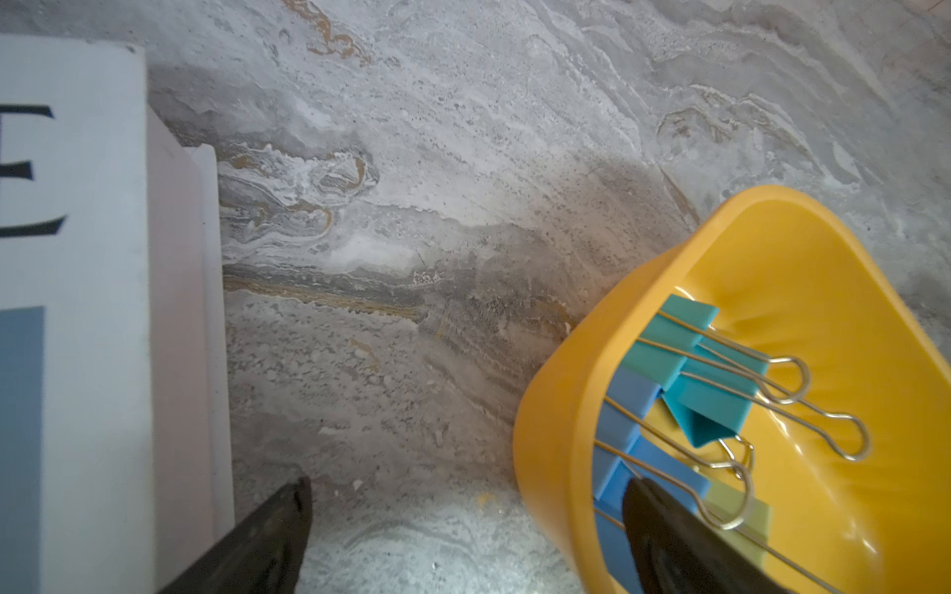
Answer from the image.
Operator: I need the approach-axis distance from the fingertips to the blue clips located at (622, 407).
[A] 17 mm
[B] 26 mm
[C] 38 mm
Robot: C
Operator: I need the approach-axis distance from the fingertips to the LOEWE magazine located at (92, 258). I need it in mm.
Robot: 12 mm.
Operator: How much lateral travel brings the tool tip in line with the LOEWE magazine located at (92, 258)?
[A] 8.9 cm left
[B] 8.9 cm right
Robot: A
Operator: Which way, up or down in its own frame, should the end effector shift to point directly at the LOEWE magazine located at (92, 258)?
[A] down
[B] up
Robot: B
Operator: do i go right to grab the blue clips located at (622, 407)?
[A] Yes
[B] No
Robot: A
